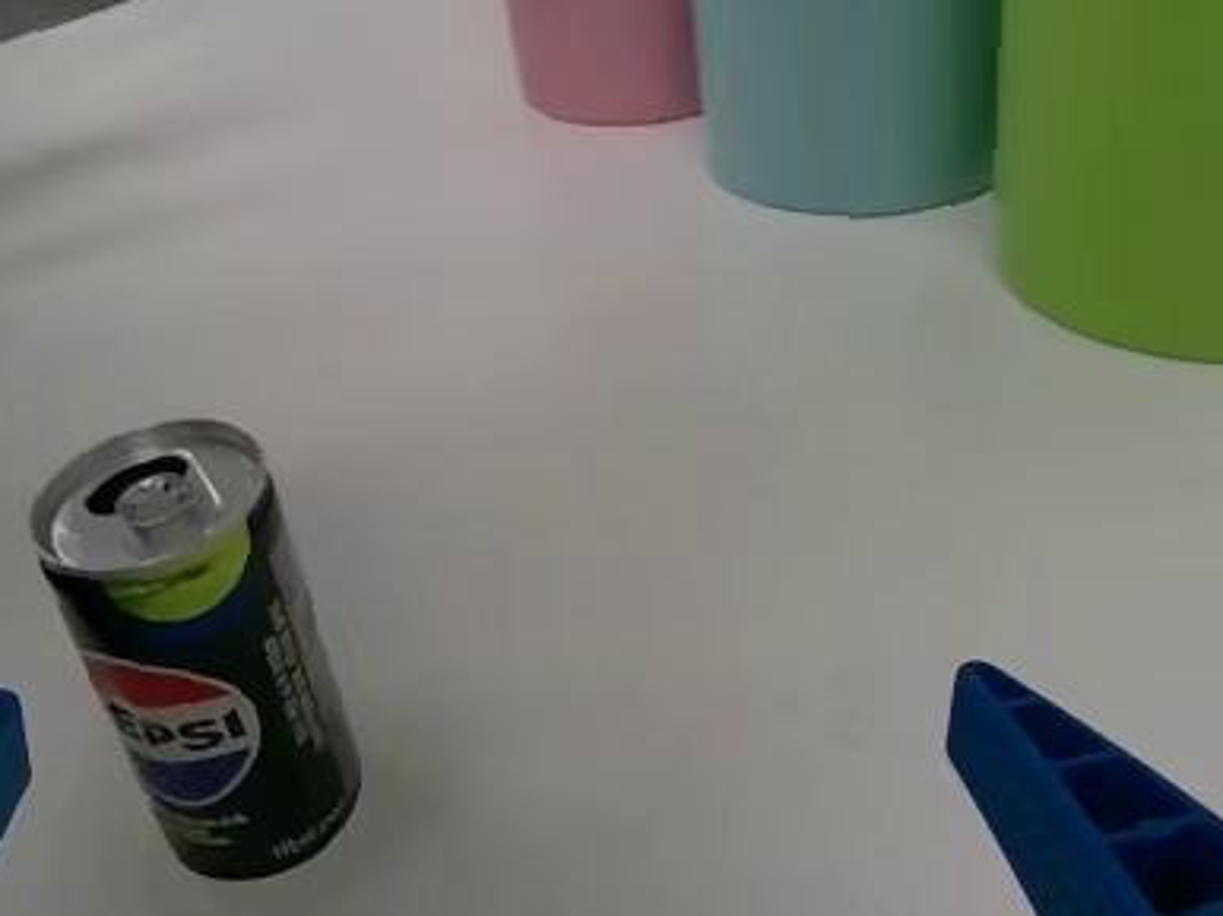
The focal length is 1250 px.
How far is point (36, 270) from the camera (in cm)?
62.1
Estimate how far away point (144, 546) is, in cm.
25.6
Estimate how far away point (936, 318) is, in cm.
46.4
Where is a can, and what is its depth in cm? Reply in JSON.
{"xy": [207, 654], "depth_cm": 26.3}
